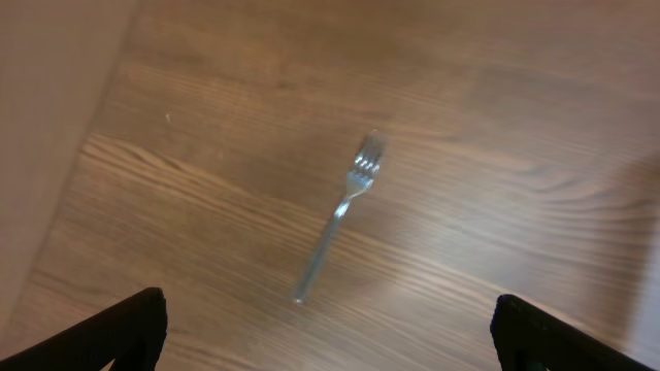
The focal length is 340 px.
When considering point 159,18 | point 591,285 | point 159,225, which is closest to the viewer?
point 591,285

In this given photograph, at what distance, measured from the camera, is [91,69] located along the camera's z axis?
390 mm

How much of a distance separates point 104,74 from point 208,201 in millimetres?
201

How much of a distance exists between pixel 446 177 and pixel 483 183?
0.036 meters

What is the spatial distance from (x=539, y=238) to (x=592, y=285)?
2.41 inches

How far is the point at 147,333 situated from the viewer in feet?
0.281

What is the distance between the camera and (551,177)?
0.318 m

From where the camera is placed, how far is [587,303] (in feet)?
0.996

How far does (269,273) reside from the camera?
341 mm

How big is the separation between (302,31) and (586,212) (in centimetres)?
33.6

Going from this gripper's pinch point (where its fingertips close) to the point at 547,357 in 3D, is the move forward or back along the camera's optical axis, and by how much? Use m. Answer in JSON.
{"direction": "back", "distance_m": 0.023}

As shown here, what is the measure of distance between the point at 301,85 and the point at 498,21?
211 mm

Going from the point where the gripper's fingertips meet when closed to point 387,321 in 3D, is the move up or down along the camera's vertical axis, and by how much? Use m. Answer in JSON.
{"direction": "down", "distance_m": 0.096}

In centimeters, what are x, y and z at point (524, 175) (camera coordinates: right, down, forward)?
(18.6, -1.1, 32.1)

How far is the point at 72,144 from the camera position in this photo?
1.256 feet

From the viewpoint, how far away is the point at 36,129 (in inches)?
15.38

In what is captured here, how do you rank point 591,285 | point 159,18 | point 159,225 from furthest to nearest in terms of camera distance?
1. point 159,18
2. point 159,225
3. point 591,285

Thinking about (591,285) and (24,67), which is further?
(24,67)

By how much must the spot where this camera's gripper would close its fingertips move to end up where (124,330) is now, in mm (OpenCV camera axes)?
(-46, -1, -19)

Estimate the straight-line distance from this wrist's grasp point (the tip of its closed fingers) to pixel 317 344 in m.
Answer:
0.264

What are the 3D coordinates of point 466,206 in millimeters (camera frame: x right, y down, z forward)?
(132, 19, 324)

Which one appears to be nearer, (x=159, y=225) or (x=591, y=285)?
(x=591, y=285)

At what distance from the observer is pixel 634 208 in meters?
0.306

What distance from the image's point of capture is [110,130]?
1.243 ft

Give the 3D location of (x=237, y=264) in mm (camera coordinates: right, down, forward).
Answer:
(-96, 80, 346)

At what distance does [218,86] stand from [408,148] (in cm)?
21.8

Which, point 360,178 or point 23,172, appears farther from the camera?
point 23,172
